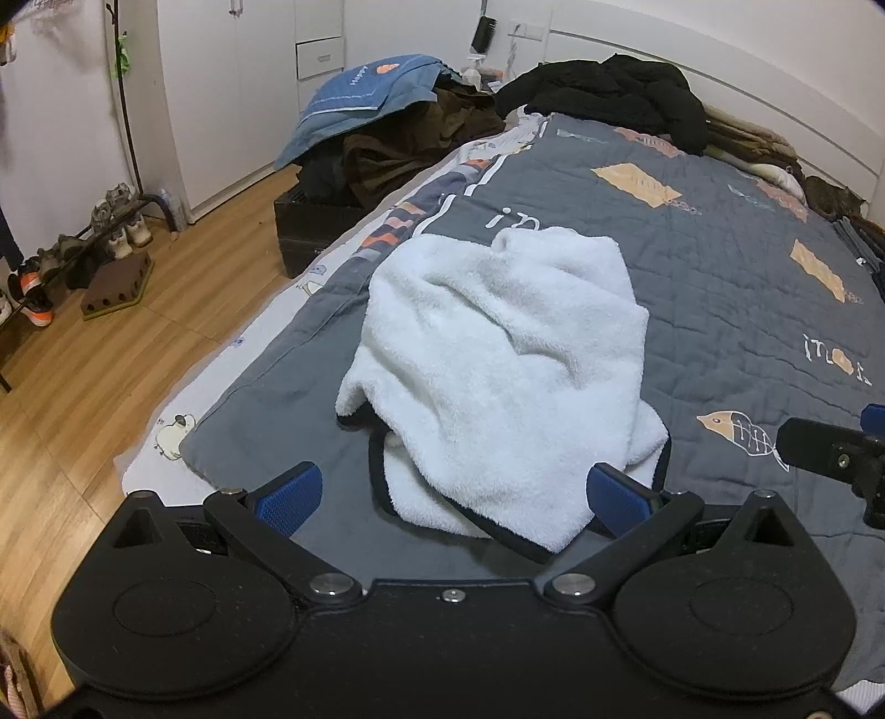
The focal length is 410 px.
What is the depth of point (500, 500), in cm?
25.4
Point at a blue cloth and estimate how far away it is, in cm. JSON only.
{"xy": [358, 95], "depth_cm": 83.1}
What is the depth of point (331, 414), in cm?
35.3
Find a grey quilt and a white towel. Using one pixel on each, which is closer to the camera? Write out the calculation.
Grey quilt: at (766, 326), depth ≈ 50.2 cm
White towel: at (499, 360), depth ≈ 29.2 cm
Compare the depths: 29.2 < 50.2
Closer: white towel
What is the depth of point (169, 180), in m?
1.295
